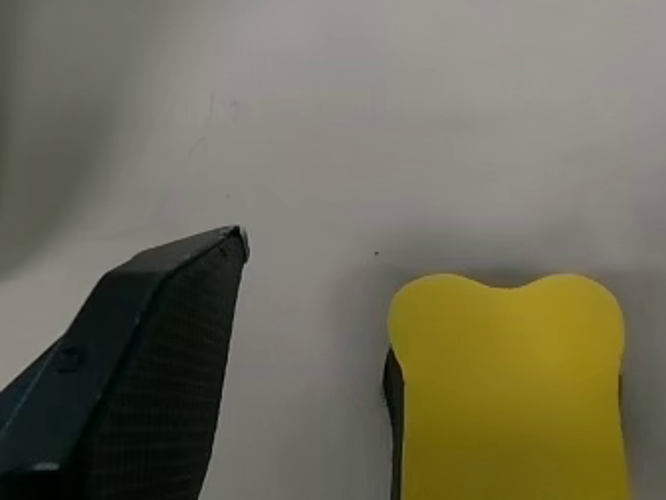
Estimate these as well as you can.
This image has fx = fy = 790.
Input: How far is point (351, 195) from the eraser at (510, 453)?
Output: 5.2 centimetres
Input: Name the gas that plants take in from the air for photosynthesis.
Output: Carbon dioxide
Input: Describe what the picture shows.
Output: A dark, ribbed gripper finger is on the left and a yellow-topped object with a rounded, notched end is on the right, against a plain pale surface.
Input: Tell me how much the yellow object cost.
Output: I can't tell its price from the photo.
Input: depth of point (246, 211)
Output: 13.6 centimetres
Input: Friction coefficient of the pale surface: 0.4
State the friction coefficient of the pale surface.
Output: 0.4
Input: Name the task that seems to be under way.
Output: Possibly picking up or moving a block-like item
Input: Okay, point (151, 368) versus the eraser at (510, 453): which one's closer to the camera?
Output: point (151, 368)
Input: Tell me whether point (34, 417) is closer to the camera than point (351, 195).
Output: yes
